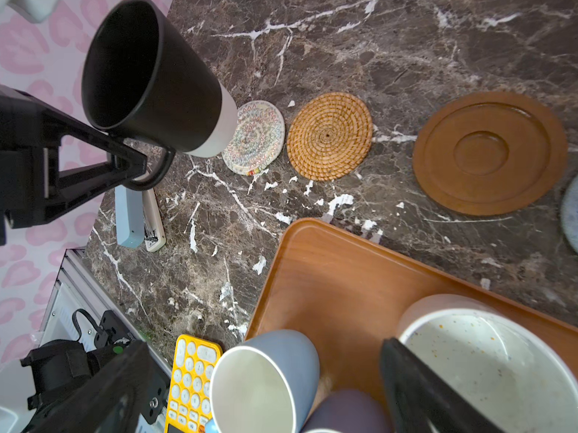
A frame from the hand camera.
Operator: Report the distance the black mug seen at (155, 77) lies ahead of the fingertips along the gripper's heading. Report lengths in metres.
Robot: Estimated 0.109 meters.
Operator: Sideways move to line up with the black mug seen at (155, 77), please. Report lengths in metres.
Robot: Just about 0.067 meters left.
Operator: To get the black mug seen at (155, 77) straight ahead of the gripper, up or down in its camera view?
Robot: Go up to aim at the black mug seen at (155, 77).
